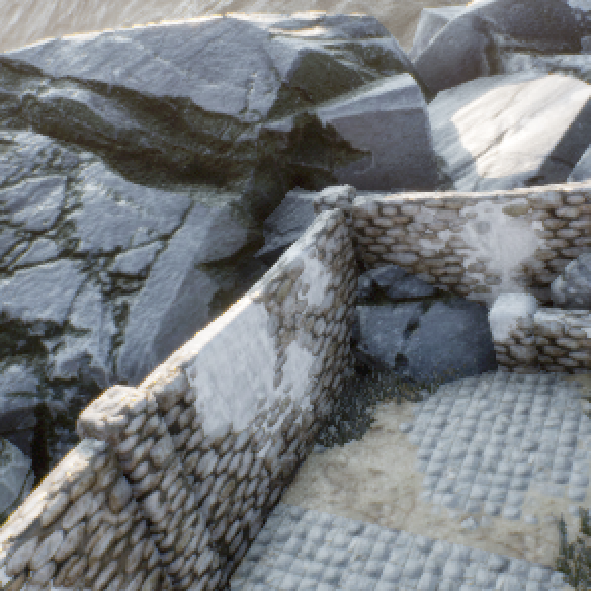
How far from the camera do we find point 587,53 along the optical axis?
1685 cm

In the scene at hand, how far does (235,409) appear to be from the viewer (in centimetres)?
966

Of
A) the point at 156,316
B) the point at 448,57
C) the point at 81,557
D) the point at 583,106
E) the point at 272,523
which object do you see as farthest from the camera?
the point at 448,57

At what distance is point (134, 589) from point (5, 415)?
493cm

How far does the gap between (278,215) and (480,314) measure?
4.83 meters

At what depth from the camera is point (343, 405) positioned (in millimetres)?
11833

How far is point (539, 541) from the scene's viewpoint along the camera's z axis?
8.77m

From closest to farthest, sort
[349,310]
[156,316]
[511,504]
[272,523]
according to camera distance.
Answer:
[511,504], [272,523], [156,316], [349,310]

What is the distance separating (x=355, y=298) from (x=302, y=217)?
2.36 meters

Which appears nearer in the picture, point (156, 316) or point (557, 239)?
point (557, 239)

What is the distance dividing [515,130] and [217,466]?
31.7 ft

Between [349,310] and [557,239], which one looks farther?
[349,310]

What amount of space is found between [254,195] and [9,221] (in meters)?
4.98

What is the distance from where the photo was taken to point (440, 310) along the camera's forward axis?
39.8 feet

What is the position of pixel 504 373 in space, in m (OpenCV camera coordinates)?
(3.66, 1.25, 11.58)

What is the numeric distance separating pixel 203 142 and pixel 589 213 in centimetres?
842

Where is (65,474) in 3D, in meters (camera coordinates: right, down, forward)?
(-2.44, 1.81, 7.54)

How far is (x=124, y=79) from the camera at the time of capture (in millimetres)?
14998

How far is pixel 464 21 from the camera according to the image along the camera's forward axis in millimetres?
18275

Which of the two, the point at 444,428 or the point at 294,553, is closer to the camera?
the point at 294,553

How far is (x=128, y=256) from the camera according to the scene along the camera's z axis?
40.3ft

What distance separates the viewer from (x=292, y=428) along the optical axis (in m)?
10.9

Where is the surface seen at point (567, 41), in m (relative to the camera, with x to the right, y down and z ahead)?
(7.71, -7.19, 16.97)
